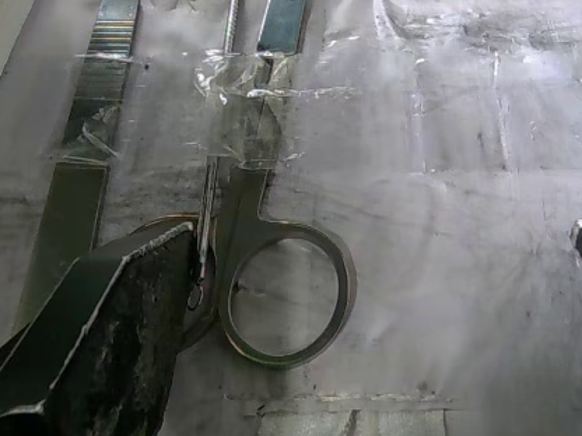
estimated depth of point <476, 310> (centimeters):
10.0
distant one of point <80, 407>, the taped scissors at <245, 204>:
taped scissors at <245, 204>
point-to-point distance the taped scissors at <245, 204>–point <340, 266> (centimeters):
2.3
